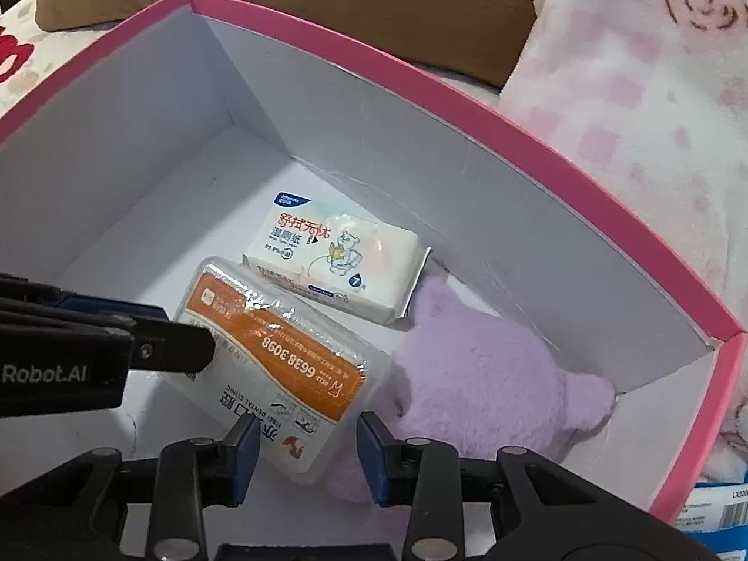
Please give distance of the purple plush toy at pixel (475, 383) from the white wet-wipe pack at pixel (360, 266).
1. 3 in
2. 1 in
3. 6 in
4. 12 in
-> 1
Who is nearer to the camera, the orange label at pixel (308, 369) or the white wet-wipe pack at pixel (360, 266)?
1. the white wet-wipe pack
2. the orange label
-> 2
